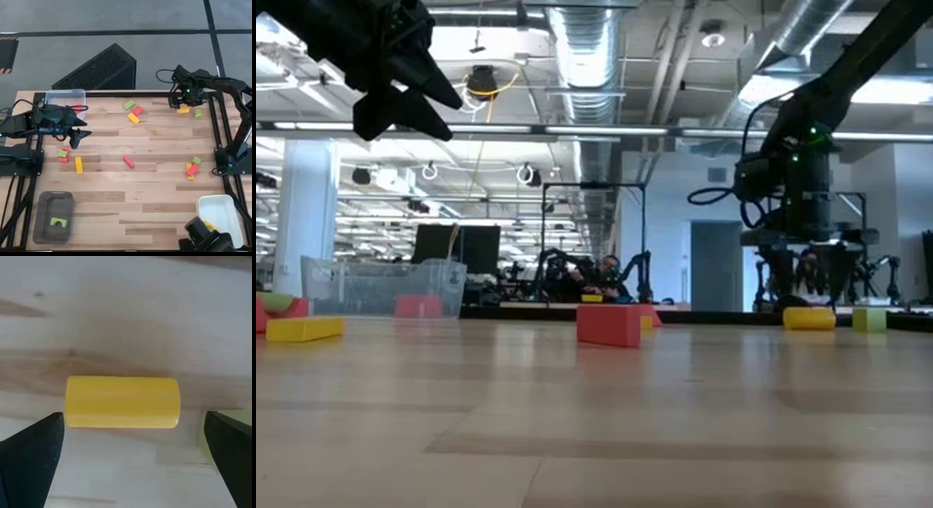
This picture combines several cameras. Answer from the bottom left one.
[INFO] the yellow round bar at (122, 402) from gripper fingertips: 14 millimeters.
